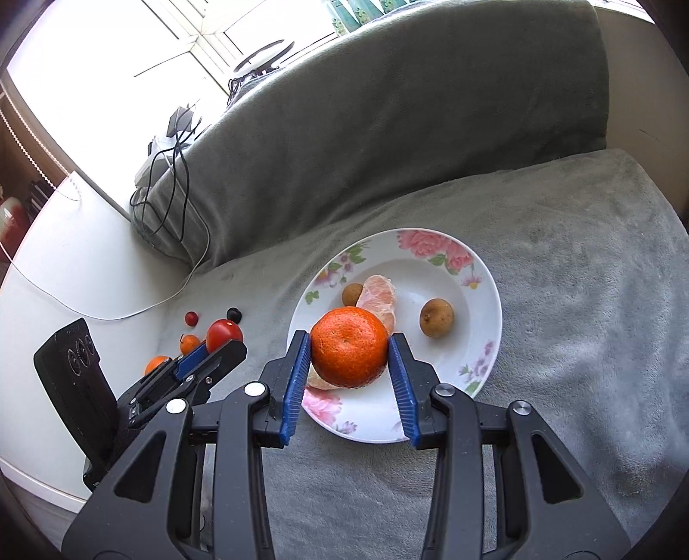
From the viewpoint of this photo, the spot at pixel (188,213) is 15.9 inches away.
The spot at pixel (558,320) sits 5.8 inches from the camera.
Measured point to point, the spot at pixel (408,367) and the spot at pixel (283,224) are 13.8 inches apart.
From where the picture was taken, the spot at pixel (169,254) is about 19.4 inches away.
